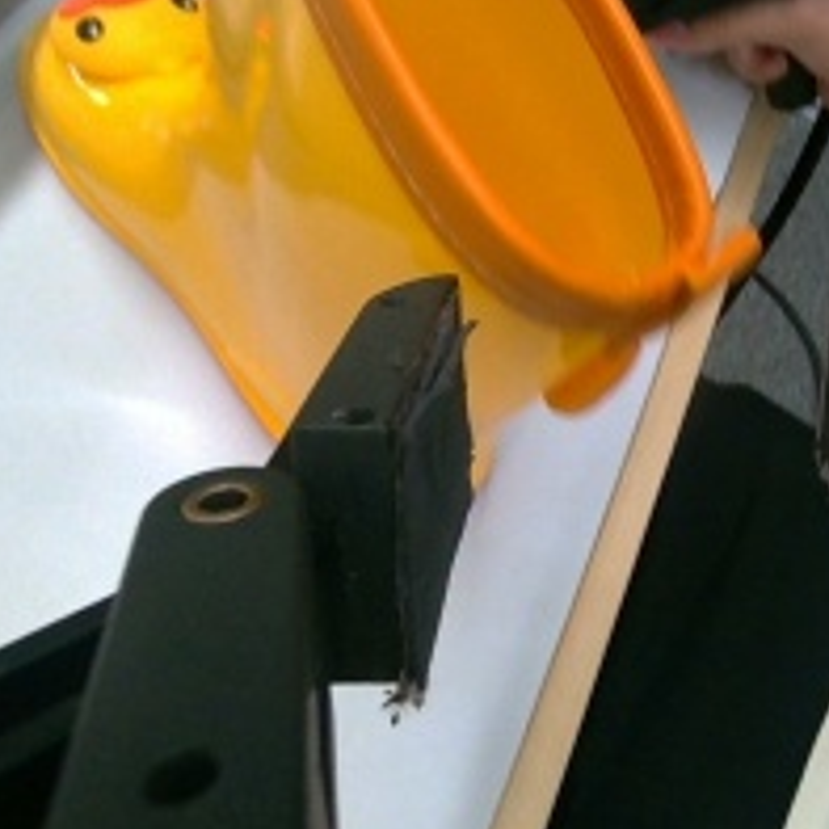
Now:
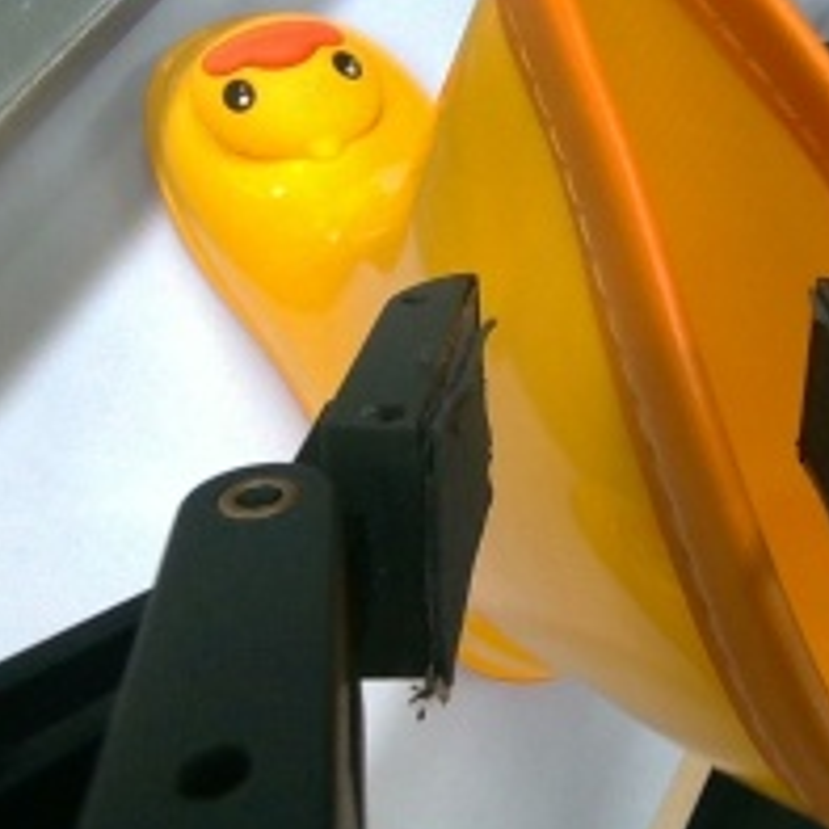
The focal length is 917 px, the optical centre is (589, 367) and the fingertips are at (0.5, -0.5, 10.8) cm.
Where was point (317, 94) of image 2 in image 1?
[158, 23]
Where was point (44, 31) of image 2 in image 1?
out of view
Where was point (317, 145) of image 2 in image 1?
[162, 63]
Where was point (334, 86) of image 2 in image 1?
[173, 17]
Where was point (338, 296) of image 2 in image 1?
[188, 199]
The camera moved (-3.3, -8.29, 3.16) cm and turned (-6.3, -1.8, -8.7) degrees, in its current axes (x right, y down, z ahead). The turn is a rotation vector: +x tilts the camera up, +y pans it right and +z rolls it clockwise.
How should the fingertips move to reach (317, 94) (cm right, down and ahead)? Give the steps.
In image 1: (158, 23)
Lens distortion: small
Corrected for the turn = (158, 23) rotated by (6.3, 1.8, 8.7) degrees = (238, -154)
Parallax in y = -154 - 94 = -248 px
Pixels from centre = -154 - 367 = -521 px
Depth = (focal length · move down - pixels from centre · move ahead) / parallax = (917 · (-8.29) - (-521) · 3.16) / (-248) = (-7601.93 - (-1646.36)) / (-248) = -5955.57 / (-248) = 24.0 cm
Right of the camera = (x - centre x) · depth / focal length = (317 - 589) · 24.0 / 917 = -7.1 cm
Down from the camera = (y - centre y) · depth / focal length = (94 - 367) · 24.0 / 917 = -7.1 cm
Offset = (right, down, depth) - fingertips = (-7.1, -7.1, 24.0) - (0.5, -0.5, 10.8) = (-7.6, -6.6, 13.2) cm
Between the fingers? no
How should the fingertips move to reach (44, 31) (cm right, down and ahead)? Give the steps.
In image 1: out of view, so can't triangulate
Depth by eye ≈ 26.1 cm
Right of the camera ≈ -15.7 cm
Down from the camera ≈ -9.7 cm
Offset = (right, down, depth) - fingertips = (-15.7, -9.7, 26.1) - (0.5, -0.5, 10.8) = (-16.2, -9.2, 15.3) cm
Between the fingers? no
